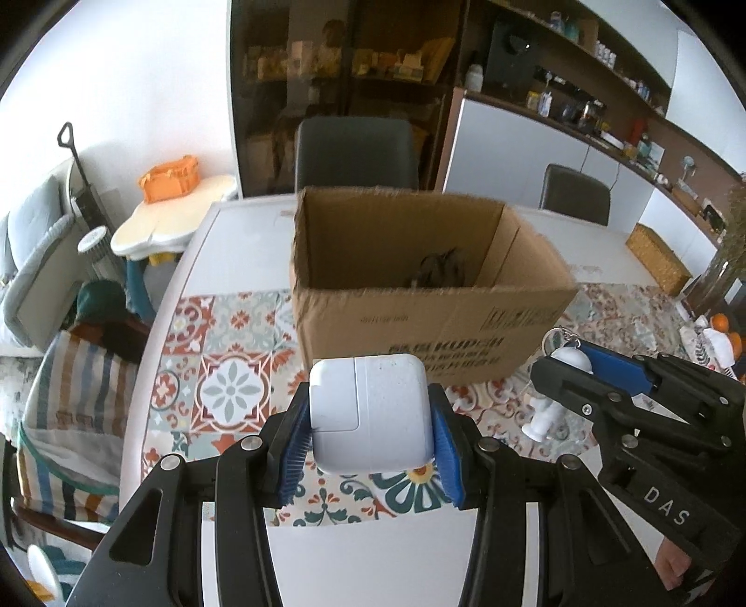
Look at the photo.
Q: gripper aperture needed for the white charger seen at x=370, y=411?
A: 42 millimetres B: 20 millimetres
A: A: 42 millimetres
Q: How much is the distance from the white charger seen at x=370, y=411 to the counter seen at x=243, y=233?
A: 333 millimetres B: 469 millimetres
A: B: 469 millimetres
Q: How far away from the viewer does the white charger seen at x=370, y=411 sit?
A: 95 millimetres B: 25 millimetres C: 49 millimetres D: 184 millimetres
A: A: 95 millimetres
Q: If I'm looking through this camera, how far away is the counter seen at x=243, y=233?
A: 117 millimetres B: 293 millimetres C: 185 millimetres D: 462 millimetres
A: D: 462 millimetres
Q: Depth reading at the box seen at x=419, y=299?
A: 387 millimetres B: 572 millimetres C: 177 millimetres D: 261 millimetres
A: C: 177 millimetres
